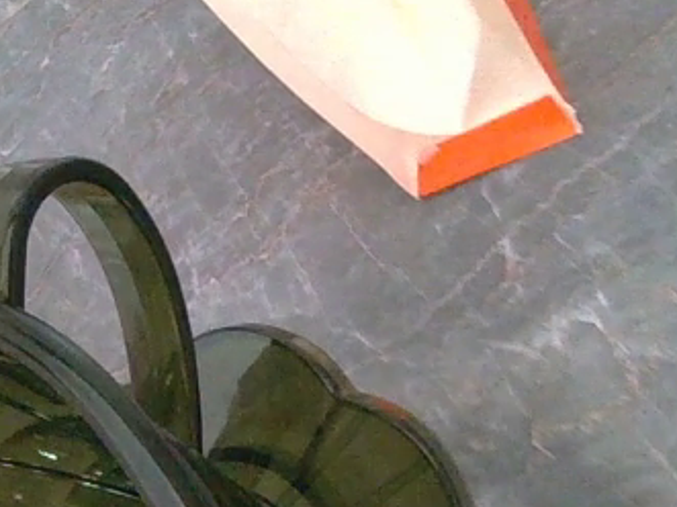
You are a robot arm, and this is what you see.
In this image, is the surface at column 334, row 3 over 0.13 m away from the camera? Yes.
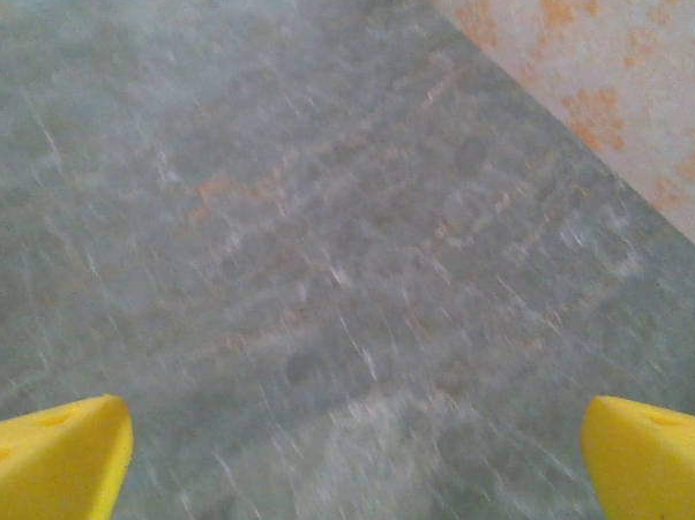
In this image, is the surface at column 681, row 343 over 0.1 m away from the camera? Yes.
